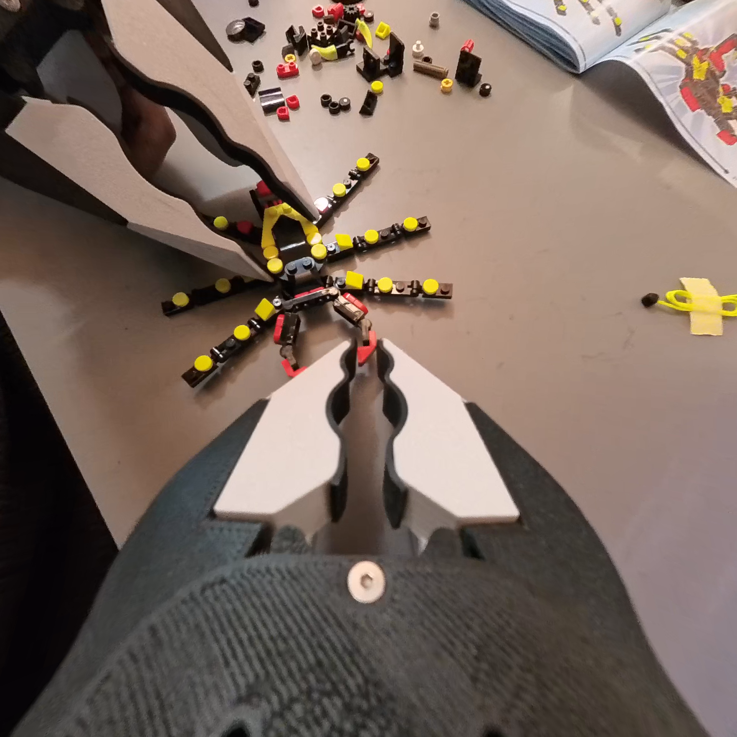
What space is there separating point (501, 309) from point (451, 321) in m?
0.03

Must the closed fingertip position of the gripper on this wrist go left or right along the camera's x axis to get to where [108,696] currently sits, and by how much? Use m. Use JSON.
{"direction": "left", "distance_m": 0.033}

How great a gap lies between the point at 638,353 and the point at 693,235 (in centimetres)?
8.8

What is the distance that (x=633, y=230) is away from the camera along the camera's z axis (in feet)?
0.61

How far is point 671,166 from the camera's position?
19.7 centimetres

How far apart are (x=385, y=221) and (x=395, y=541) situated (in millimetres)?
177

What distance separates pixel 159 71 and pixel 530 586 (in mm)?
196

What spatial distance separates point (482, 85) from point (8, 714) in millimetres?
417

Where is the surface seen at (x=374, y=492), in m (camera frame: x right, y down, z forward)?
(0.003, 0.060, 0.149)

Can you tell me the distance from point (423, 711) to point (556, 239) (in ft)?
0.71

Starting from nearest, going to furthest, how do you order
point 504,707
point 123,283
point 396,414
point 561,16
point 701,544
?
point 504,707, point 396,414, point 701,544, point 123,283, point 561,16

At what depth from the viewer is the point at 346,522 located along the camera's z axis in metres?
0.14

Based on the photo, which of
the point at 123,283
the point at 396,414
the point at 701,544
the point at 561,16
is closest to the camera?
the point at 396,414

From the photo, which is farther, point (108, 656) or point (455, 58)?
point (455, 58)

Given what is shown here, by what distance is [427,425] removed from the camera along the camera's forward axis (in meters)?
0.09

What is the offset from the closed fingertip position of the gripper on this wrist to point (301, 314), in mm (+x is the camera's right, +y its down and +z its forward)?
(-38, -16, 22)

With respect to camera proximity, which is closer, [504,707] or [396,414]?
[504,707]

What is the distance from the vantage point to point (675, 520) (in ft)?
0.47

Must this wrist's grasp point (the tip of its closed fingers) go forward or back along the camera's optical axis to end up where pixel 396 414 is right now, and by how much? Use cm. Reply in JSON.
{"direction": "back", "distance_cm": 4.9}

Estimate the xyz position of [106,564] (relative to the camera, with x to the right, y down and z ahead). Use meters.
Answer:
(-0.132, 0.099, 0.156)

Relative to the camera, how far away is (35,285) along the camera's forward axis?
18.2 centimetres

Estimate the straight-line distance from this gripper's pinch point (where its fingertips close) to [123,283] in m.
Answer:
0.15

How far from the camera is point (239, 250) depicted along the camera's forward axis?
0.490 ft

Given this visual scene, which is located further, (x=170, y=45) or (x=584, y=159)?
(x=584, y=159)

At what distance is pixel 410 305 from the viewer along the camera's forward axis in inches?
6.89

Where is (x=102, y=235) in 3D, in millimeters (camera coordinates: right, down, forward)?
(-164, -82, 191)

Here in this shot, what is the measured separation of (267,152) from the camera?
0.463ft
